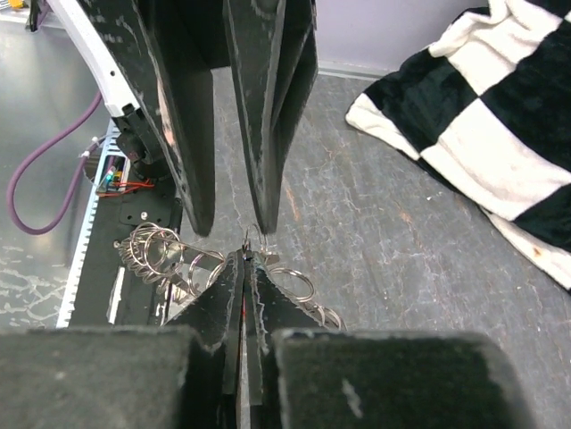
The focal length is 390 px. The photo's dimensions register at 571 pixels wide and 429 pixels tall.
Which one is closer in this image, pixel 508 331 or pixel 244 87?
pixel 244 87

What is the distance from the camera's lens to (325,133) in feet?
2.105

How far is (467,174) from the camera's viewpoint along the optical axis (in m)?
0.605

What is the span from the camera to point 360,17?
2.259 ft

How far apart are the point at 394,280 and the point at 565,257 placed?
27.0cm

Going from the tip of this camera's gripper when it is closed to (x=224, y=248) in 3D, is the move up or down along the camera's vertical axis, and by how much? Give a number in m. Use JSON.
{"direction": "down", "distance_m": 0.029}

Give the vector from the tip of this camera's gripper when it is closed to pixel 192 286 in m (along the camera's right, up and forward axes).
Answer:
(-0.104, -0.075, 0.337)

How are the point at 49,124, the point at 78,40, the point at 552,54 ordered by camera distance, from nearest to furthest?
the point at 78,40
the point at 552,54
the point at 49,124

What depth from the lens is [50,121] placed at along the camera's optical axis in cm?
55.1

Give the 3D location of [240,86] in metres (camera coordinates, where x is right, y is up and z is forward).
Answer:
(-0.014, 0.040, 0.121)

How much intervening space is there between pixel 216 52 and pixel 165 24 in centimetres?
4.1

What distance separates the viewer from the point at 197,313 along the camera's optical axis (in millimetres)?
85

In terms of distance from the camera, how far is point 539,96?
1.659 feet

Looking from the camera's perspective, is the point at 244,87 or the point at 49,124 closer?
the point at 244,87

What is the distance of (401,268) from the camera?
567 millimetres

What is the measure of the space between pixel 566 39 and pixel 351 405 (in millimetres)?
586

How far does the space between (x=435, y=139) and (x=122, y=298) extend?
0.513 m

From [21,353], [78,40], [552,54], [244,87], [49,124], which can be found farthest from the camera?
[49,124]

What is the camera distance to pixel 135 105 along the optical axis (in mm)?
410

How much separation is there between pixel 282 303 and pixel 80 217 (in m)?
0.493

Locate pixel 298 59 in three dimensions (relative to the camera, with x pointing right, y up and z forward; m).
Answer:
(0.005, 0.059, 0.147)

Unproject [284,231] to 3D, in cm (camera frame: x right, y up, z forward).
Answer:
(-0.3, -2.5, 55.4)

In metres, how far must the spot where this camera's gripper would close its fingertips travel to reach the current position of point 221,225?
0.398

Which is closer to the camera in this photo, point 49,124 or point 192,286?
point 192,286

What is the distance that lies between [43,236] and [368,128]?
515mm

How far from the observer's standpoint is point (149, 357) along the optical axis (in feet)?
0.102

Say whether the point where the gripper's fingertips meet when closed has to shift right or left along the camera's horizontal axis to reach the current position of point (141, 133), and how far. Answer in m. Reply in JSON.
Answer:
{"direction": "left", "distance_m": 0.144}
